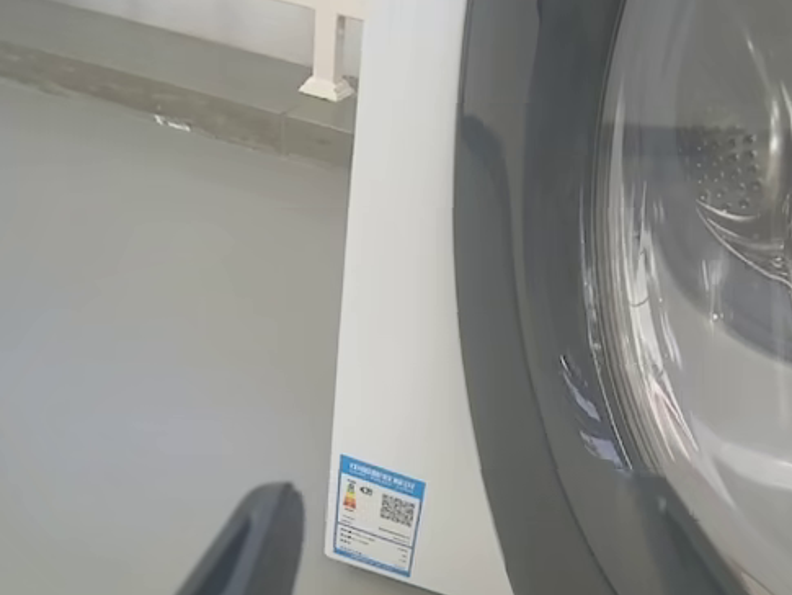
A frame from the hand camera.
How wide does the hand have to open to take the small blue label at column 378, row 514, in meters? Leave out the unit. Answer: 0.066
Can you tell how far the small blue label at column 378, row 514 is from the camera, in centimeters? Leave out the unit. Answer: 61.1
